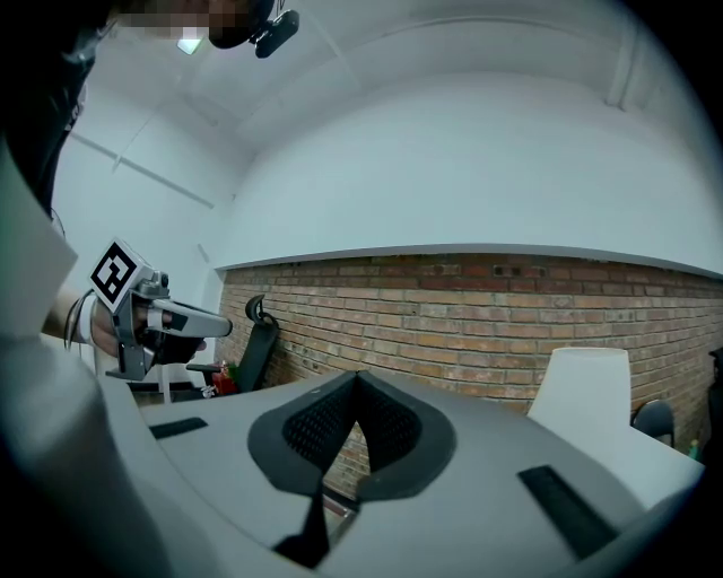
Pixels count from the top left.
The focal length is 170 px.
Between the spot at pixel (403, 282) and the spot at pixel (253, 326), the one more in the foreground is the spot at pixel (403, 282).
Relative to the camera, the spot at pixel (481, 306) sits at a depth of 0.588 metres.
The camera sees the spot at pixel (241, 314) at a depth of 1.329 metres.
